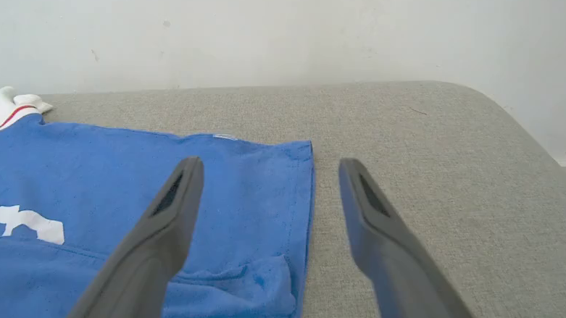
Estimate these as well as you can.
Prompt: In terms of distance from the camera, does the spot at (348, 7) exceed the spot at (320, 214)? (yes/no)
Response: Yes.

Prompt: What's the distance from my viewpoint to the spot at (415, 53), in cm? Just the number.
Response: 57.6

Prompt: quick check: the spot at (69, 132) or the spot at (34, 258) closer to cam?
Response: spot at (34, 258)

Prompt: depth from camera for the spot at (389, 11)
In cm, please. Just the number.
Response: 52.4

